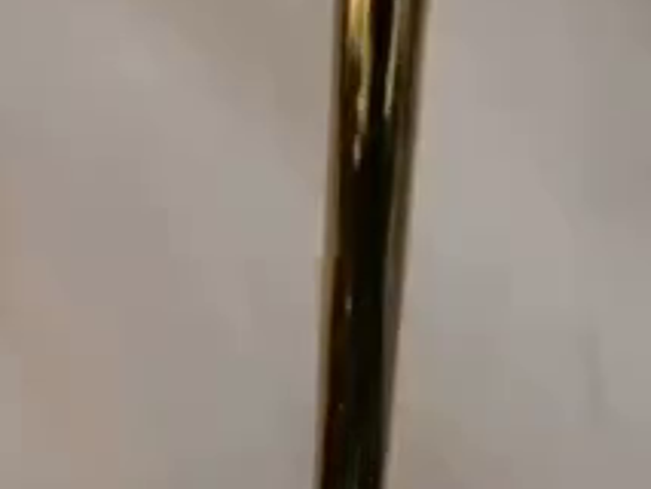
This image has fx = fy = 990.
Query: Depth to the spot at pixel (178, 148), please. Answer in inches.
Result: around 11.6 in
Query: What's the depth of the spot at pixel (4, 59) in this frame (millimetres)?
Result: around 309 mm
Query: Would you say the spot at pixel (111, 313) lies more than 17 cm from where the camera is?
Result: yep
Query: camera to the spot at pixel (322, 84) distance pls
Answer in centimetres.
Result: around 29.4 cm
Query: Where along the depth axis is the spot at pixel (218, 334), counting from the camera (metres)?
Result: around 0.281 m
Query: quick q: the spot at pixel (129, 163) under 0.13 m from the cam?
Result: nope
